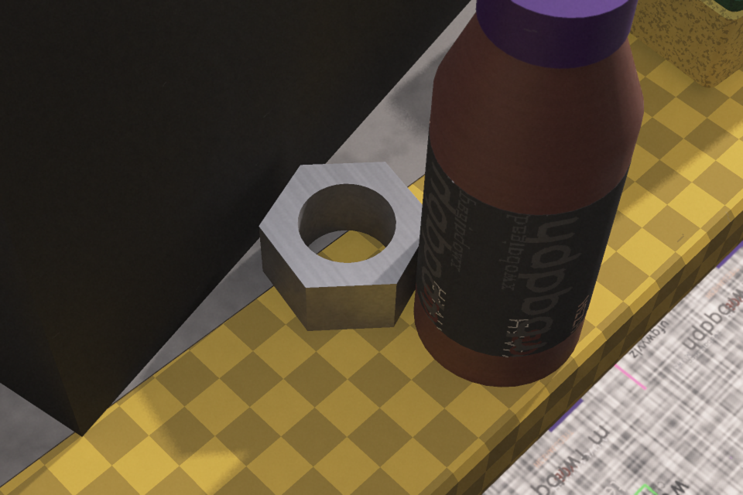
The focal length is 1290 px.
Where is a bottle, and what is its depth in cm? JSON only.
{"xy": [523, 183], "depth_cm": 25.6}
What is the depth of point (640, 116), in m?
0.26
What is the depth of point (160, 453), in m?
0.31
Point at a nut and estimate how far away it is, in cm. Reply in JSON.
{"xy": [338, 209], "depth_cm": 34.1}
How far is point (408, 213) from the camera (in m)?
0.33
